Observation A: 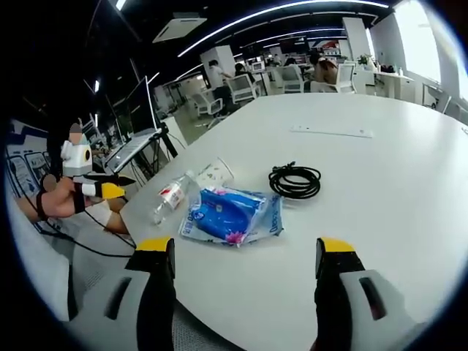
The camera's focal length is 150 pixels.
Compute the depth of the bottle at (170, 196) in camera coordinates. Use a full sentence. Looking through the camera, the bottle at (170, 196) is about 13.8 inches away.
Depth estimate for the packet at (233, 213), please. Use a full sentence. The packet at (233, 213) sits 10.7 inches from the camera.
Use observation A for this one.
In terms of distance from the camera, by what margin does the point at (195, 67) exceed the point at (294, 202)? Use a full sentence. The point at (195, 67) is more remote from the camera than the point at (294, 202) by 153.3 inches.
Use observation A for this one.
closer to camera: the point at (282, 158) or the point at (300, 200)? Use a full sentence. In the comparison between the point at (282, 158) and the point at (300, 200), the closer to the camera is the point at (300, 200).
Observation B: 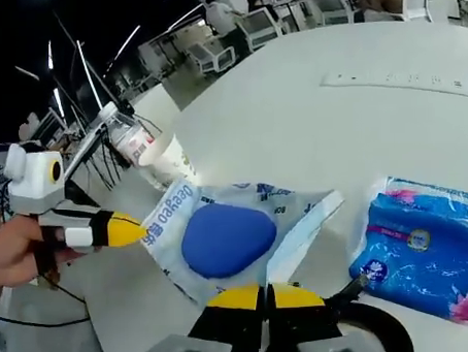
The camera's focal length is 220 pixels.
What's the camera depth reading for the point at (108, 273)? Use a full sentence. The point at (108, 273) appears at a camera distance of 11.8 inches.
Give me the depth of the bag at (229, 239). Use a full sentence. The z-distance from the camera to the bag at (229, 239) is 7.4 inches.
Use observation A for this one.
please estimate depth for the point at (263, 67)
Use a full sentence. Along the camera's viewing axis, the point at (263, 67) is 118.1 inches out.
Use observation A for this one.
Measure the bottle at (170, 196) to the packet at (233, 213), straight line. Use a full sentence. From the bottle at (170, 196) to the packet at (233, 213) it is 7.1 inches.
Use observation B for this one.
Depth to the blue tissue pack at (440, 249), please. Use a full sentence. Along the camera's viewing axis, the blue tissue pack at (440, 249) is 3.8 inches out.
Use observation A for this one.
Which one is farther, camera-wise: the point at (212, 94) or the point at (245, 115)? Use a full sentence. When the point at (212, 94) and the point at (245, 115) are compared by camera distance, the farther is the point at (212, 94).
